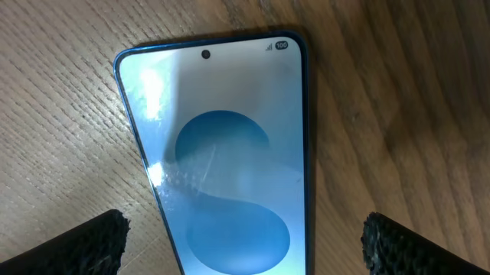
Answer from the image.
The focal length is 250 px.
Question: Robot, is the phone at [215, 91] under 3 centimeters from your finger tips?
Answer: no

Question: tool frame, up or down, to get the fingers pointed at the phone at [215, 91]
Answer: up

